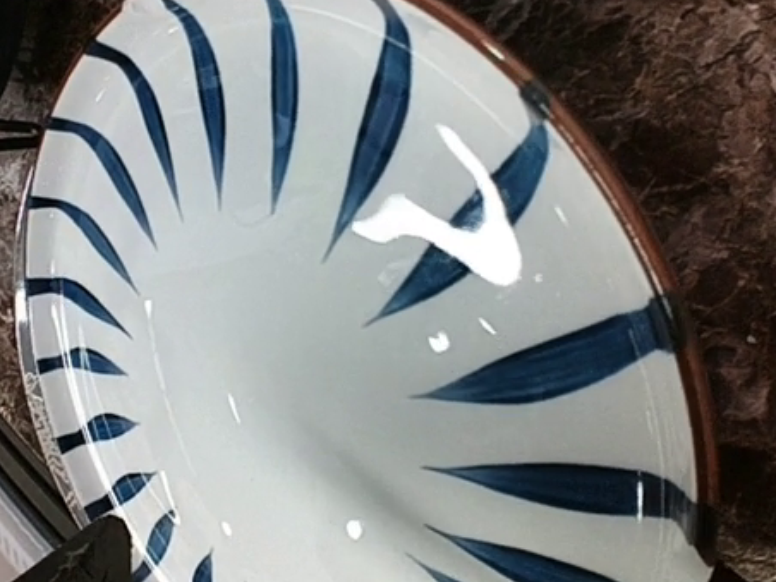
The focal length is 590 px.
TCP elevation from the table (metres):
0.046
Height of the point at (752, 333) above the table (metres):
0.000
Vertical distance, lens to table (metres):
0.121
